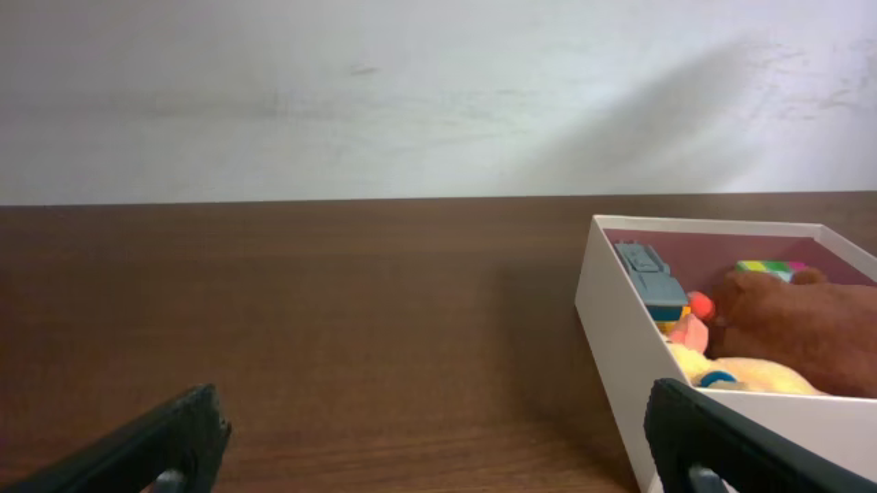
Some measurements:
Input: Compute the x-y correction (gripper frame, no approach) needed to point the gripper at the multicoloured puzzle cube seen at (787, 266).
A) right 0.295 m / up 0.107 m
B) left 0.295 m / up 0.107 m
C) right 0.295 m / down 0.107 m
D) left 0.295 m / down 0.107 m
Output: C
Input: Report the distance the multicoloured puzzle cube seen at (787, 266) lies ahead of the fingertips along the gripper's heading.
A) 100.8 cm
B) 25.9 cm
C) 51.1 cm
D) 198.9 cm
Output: B
